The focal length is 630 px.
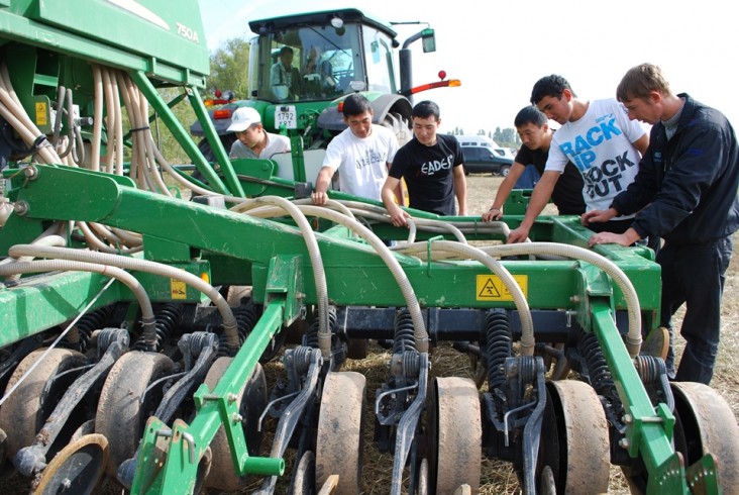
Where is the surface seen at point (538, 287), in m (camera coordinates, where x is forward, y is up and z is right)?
(2.31, -0.15, 0.62)

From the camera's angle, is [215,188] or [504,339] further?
[215,188]

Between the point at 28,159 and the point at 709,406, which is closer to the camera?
the point at 709,406

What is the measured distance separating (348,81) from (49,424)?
5023 mm

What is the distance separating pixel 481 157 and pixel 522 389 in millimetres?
21599

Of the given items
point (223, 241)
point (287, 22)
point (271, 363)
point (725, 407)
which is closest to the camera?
point (725, 407)

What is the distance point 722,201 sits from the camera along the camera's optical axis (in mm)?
2660

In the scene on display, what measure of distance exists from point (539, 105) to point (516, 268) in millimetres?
1317

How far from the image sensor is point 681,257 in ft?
9.20

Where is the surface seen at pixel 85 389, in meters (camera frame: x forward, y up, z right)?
(2.05, -0.46, -0.92)

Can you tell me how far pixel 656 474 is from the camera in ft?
4.84

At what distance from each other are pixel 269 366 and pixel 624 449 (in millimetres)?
2266

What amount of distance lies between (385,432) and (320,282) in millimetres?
552

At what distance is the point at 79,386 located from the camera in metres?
2.05

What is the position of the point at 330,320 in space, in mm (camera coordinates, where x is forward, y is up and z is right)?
(2539, -293, -156)

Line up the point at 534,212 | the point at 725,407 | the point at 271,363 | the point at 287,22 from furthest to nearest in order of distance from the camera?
1. the point at 287,22
2. the point at 271,363
3. the point at 534,212
4. the point at 725,407

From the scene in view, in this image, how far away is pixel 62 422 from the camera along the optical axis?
195cm

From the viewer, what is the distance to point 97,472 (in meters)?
1.90

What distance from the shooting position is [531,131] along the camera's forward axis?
3.83m

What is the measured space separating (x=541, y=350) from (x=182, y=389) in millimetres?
1709

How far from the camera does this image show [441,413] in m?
1.95

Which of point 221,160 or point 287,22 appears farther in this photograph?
point 287,22

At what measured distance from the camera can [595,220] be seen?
309cm
